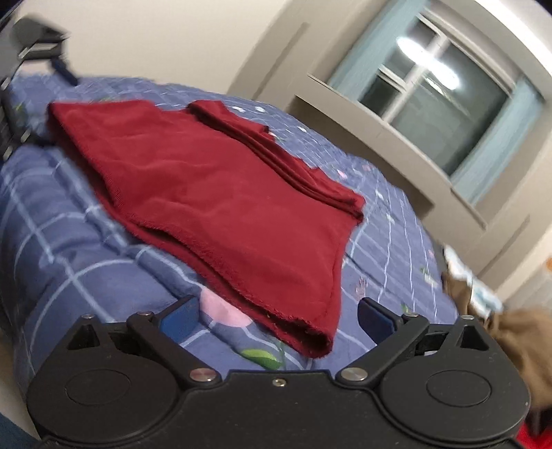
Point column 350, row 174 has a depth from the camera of 37.0 inches.
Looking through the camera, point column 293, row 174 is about 17.6 inches away.
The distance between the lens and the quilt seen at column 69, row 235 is 4.9 inches.
